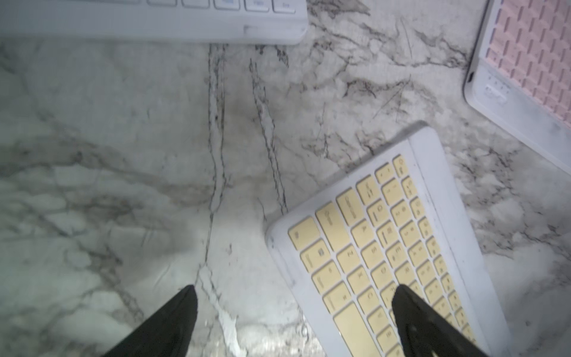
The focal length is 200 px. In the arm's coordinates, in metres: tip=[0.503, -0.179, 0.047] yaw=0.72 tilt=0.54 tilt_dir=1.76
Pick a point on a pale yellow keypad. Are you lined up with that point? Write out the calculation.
Pale yellow keypad: at (367, 189)
Spot straight below the gripper: (276, 265)
Offset right in the image ~ 0.067 m
Offset up in the image ~ 0.045 m
Image right, in the arm's axes = (cos(yaw), sin(yaw)) = (cos(0.72), sin(0.72)) = (0.752, 0.659)
Image up, in the arm's axes = (-sin(yaw), cos(yaw)) = (-0.659, 0.752)
Move = offset right * image right + offset up * image up = 0.067 * (0.752, 0.659) + 0.045 * (-0.659, 0.752) = (0.021, 0.078) m
New position = tip + move = (0.503, -0.179) + (0.021, 0.078) = (0.524, -0.101) m
Length of the move = sqrt(0.021**2 + 0.078**2) = 0.081 m
Lined up (within 0.02 m)? 0.081 >= 0.02, so no
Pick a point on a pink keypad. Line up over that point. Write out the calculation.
Pink keypad: at (528, 52)
Spot straight below the gripper: (276, 265)
Offset right in the image ~ 0.233 m
Offset up in the image ~ 0.159 m
Image right, in the arm's axes = (cos(yaw), sin(yaw)) = (cos(0.72), sin(0.72)) = (0.752, 0.659)
Image up, in the arm's axes = (-sin(yaw), cos(yaw)) = (-0.659, 0.752)
Move = offset right * image right + offset up * image up = 0.233 * (0.752, 0.659) + 0.159 * (-0.659, 0.752) = (0.070, 0.273) m
New position = tip + move = (0.503, -0.179) + (0.070, 0.273) = (0.573, 0.094) m
Length of the move = sqrt(0.070**2 + 0.273**2) = 0.282 m
Lined up before the move (within 0.02 m)? 0.282 >= 0.02, so no
